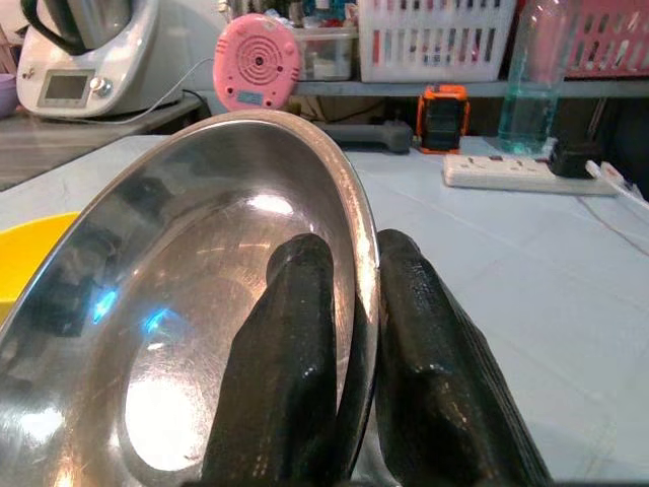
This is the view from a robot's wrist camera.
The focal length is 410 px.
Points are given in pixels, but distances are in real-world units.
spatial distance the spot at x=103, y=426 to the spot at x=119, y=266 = 63 mm
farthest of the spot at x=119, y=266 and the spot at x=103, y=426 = the spot at x=119, y=266
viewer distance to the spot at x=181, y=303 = 161 mm
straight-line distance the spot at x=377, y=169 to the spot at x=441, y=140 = 113 mm
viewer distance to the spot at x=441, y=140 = 566 mm
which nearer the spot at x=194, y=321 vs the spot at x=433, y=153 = the spot at x=194, y=321
